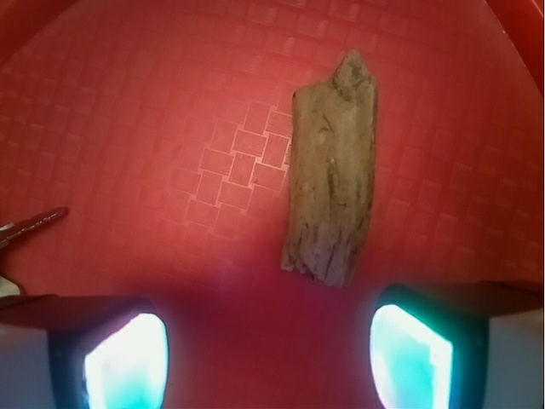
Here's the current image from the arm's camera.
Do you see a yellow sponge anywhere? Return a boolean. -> False
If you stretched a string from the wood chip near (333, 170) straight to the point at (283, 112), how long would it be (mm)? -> Approximately 27 mm
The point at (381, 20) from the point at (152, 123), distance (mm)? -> Approximately 78 mm
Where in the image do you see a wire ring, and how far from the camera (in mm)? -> This photo doesn't show any wire ring.
